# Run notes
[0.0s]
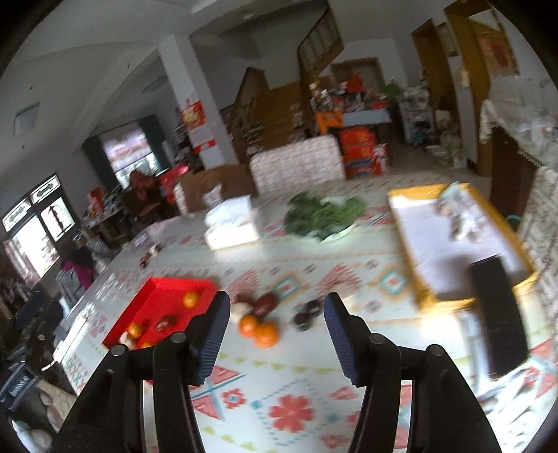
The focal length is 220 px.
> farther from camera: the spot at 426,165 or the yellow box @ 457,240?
the spot at 426,165
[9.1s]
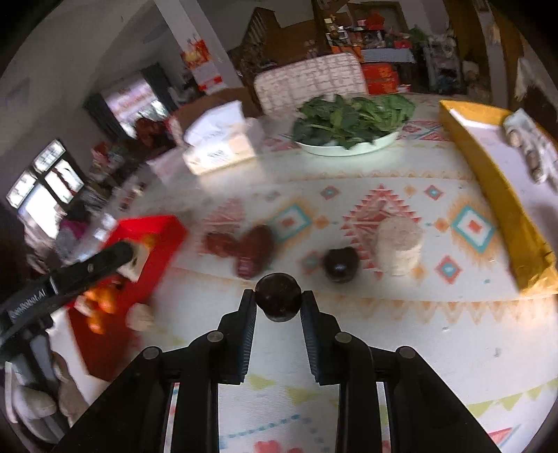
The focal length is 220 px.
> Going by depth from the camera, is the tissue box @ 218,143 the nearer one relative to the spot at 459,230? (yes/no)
no
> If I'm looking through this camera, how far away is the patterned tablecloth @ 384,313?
0.12 m
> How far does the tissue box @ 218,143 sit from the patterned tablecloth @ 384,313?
0.35 m
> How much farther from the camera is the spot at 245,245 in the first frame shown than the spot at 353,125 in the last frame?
0.32 m
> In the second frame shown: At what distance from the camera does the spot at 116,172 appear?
3.12 m
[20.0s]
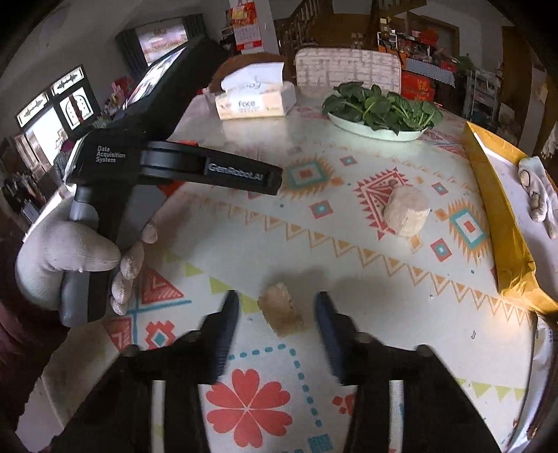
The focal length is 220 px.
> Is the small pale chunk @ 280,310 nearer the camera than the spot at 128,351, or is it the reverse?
the spot at 128,351
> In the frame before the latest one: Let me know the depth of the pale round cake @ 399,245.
0.12 m
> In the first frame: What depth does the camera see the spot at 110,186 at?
4.24 m
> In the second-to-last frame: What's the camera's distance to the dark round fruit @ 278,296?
0.11 m
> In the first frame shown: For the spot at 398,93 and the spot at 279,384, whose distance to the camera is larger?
the spot at 398,93
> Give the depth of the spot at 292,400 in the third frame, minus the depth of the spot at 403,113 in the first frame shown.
-2.57 m
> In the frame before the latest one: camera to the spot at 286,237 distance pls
0.20 m
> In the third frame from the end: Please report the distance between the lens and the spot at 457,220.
0.31 m
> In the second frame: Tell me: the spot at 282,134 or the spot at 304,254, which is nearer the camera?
the spot at 304,254
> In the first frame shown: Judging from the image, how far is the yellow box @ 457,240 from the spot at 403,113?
3.69 m
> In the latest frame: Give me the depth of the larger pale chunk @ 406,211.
0.13 m
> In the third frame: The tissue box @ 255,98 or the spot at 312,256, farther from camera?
the tissue box @ 255,98
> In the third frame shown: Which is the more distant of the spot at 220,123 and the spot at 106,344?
the spot at 220,123
